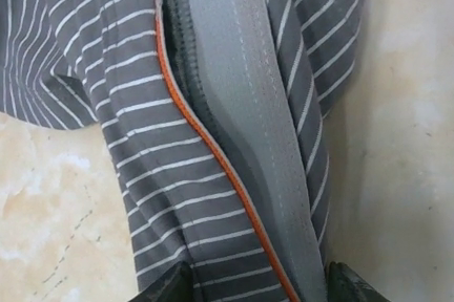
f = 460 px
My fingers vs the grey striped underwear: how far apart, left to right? Maybe 64 millimetres to the left.
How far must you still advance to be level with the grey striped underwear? I'd say 58 millimetres.
